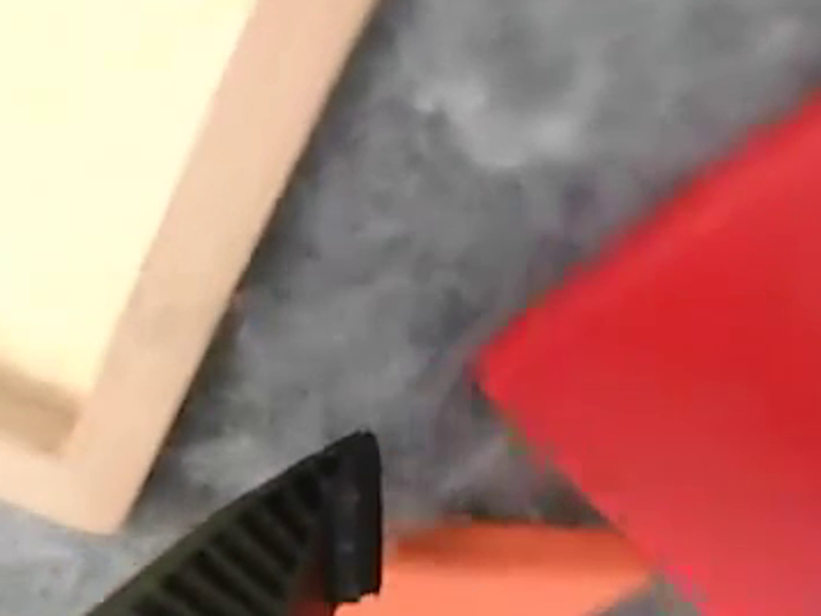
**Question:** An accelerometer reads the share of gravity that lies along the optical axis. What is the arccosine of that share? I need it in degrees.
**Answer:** 27°

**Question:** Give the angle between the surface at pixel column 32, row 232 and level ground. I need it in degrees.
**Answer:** 1°

